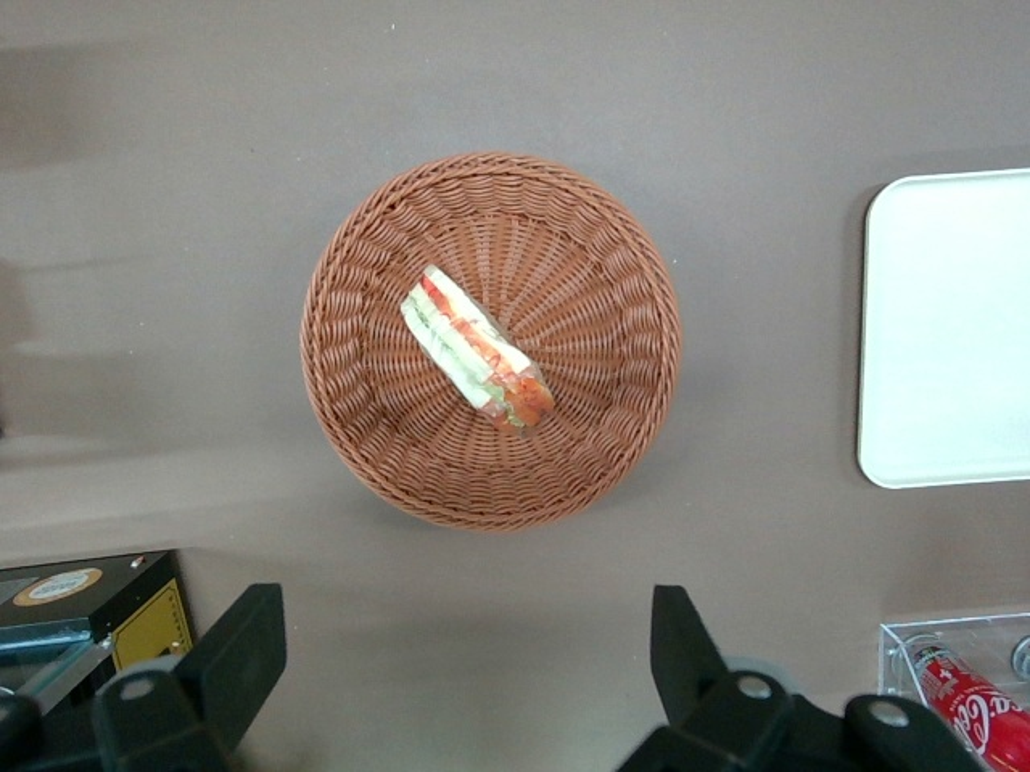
<question>will need to grip the basket at (353,388), how wide is it
A. 147 millimetres
B. 291 millimetres</question>
<answer>B. 291 millimetres</answer>
<question>will need to grip the sandwich at (473,351), how wide is it
A. 47 millimetres
B. 90 millimetres</question>
<answer>A. 47 millimetres</answer>
<question>The sandwich at (473,351) vs the tray at (951,330), which is nearer the lens?
A. the sandwich
B. the tray</question>
<answer>A. the sandwich</answer>
